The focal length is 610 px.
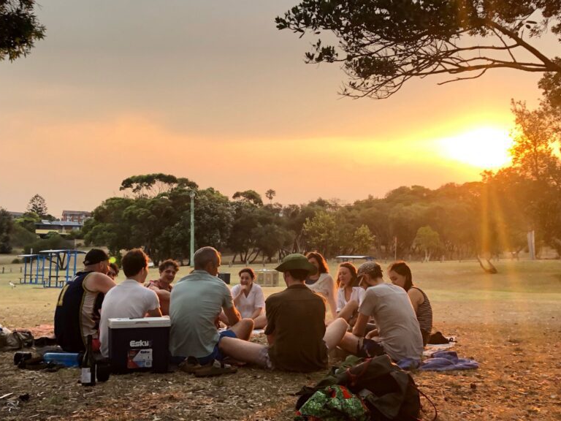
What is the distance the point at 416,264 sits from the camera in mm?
63404

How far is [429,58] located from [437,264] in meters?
53.9

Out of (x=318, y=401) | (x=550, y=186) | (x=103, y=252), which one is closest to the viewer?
(x=318, y=401)

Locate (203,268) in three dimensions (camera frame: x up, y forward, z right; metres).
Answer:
(-0.69, 7.26, -0.92)

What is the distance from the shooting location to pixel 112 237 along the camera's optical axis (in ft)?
235

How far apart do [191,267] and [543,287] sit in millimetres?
27800

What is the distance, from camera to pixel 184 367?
22.8 ft

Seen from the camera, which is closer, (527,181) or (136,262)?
(136,262)

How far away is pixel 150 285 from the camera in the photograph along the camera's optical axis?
9864 millimetres

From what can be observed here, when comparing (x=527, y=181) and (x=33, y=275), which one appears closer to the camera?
(x=527, y=181)

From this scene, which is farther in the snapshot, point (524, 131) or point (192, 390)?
point (524, 131)

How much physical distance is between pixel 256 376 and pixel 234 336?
2.53 feet

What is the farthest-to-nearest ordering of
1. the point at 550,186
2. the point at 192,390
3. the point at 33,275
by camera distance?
the point at 33,275
the point at 550,186
the point at 192,390

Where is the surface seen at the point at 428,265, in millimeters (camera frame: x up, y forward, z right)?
(-5330, 58747, 14286)

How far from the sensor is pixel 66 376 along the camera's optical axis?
6.74 m

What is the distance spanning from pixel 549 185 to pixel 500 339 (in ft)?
108

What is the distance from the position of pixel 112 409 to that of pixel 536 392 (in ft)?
14.5

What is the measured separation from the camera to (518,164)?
4202cm

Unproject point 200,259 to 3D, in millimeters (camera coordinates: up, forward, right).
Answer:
(-575, 7198, -946)

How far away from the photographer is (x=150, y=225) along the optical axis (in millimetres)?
70286

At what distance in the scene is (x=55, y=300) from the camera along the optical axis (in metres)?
22.5

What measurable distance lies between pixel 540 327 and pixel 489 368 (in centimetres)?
617

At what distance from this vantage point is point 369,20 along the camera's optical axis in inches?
368
